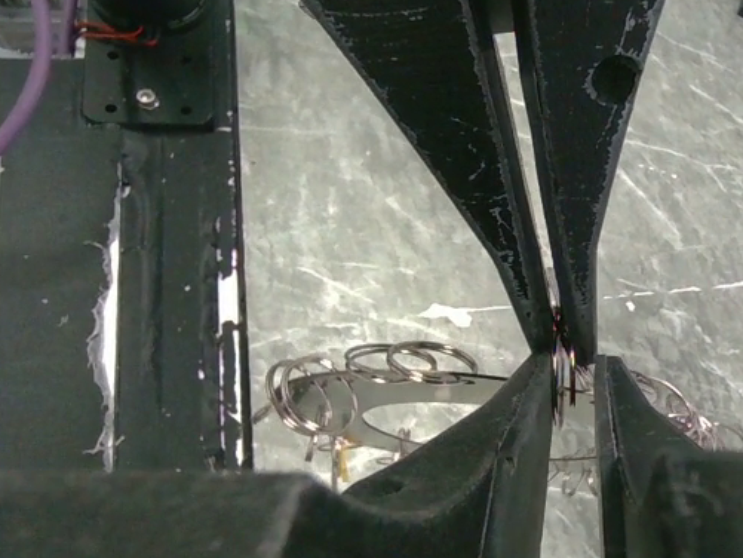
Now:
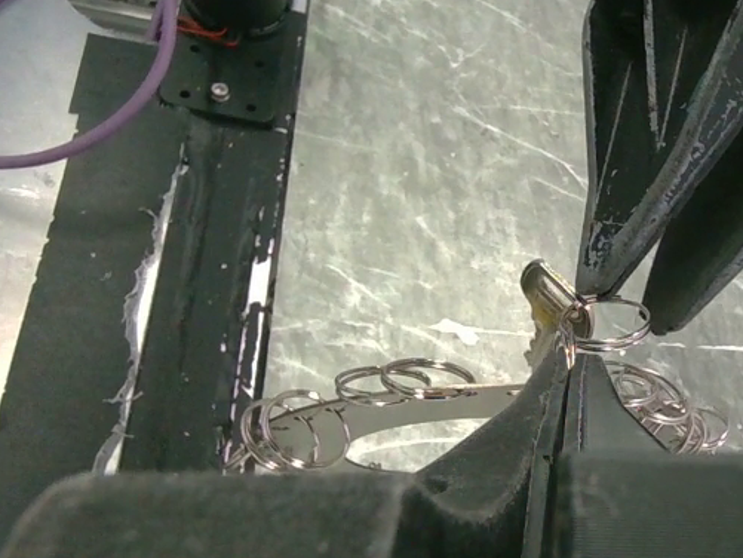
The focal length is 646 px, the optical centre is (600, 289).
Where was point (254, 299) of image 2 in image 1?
[225, 317]
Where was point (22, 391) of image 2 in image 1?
out of view
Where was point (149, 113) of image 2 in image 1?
[74, 135]
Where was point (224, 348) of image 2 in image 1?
[202, 374]
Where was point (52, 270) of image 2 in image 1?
[5, 324]
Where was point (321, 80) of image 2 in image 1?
[259, 65]
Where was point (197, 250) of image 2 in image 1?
[156, 275]
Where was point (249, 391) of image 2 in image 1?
[236, 415]
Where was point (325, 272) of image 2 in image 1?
[297, 275]
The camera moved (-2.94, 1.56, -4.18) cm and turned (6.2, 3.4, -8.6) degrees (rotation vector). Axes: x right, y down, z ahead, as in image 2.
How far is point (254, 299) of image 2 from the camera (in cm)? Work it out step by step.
In image 1: (225, 317)
Lens distortion: small
With the camera's turn undone = (225, 317) rotated by (-6.2, -3.4, 8.6) degrees = (164, 328)
Parallax in x = 164 − 254 = -90 px
Pixels from centre = 164 − 600 = -436 px
Depth = (focal length × move right − pixels from centre × move ahead) / parallax = (646 × (-2.94) − (-436) × (-4.18)) / (-90) = (-1899.24 − 1822.48) / (-90) = -3721.72 / (-90) = 41.4 cm
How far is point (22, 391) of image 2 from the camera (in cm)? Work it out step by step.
In image 1: out of view, so can't triangulate
Depth ≈ 33.7 cm
